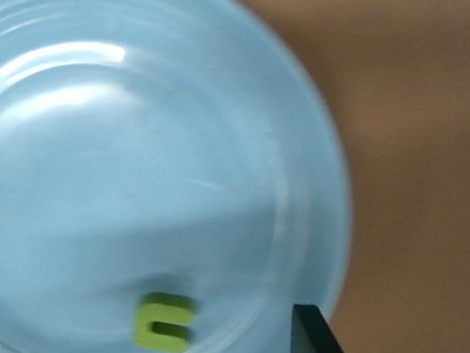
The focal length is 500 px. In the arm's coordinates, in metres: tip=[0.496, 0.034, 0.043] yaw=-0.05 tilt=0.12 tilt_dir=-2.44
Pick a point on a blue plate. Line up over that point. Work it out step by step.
Blue plate: pixel (72, 137)
Spot straight below the gripper: (160, 271)
Error right in the image ~ -0.034 m
Error up in the image ~ 0.057 m
Image right, in the arm's axes = (cos(yaw), sin(yaw)) = (cos(-0.05), sin(-0.05)) = (0.999, -0.050)
Image up, in the arm's axes = (-sin(yaw), cos(yaw)) = (0.050, 0.999)
Move = error right * image right + error up * image up = -0.034 * (0.999, -0.050) + 0.057 * (0.050, 0.999) = (-0.031, 0.059) m
New position = tip + move = (0.496, 0.034) + (-0.031, 0.059) = (0.465, 0.093) m
Distance to move = sqrt((-0.031)**2 + 0.059**2) = 0.067 m
Lined up already (within 0.02 m)? 0.067 >= 0.02, so no
